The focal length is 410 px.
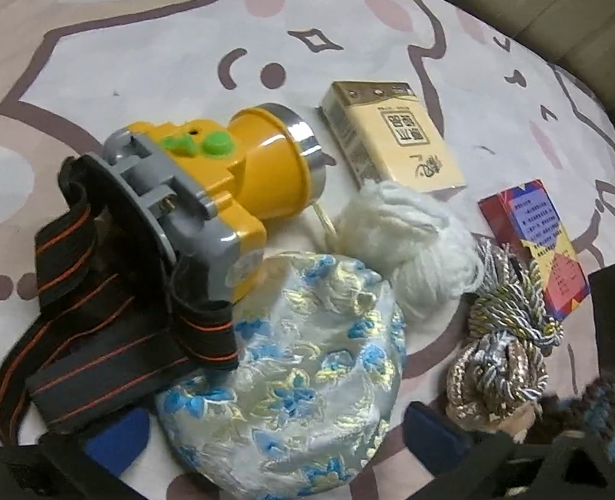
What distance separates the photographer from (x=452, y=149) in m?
0.250

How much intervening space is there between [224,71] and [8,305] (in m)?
0.165

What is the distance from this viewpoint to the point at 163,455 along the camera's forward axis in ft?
0.443

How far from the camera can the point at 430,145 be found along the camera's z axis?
0.207 metres

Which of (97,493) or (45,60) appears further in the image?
(45,60)

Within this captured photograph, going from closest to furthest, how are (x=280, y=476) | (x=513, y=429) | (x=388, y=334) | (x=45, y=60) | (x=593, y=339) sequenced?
(x=280, y=476)
(x=388, y=334)
(x=513, y=429)
(x=45, y=60)
(x=593, y=339)

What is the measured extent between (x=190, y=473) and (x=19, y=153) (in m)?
0.170

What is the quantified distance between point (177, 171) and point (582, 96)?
0.493 metres

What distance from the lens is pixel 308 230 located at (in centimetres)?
19.2

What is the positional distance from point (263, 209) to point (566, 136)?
349 mm

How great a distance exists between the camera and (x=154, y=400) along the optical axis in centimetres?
12.9

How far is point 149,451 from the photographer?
13.4 centimetres

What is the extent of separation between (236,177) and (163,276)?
42 mm

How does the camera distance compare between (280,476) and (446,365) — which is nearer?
(280,476)

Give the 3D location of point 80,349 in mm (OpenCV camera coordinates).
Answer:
(-78, 32, 121)

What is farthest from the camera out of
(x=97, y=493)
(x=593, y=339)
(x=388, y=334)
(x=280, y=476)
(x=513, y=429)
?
(x=593, y=339)

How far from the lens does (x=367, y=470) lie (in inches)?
6.19

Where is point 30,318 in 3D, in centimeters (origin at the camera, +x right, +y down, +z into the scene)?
(-11.4, 2.4, 13.7)

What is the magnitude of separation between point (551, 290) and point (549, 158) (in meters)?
0.148

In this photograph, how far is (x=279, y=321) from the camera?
0.453 feet

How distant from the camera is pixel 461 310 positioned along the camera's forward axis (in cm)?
20.6

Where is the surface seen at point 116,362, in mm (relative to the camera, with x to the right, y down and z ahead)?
(-64, 36, 121)

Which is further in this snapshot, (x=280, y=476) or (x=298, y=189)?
(x=298, y=189)
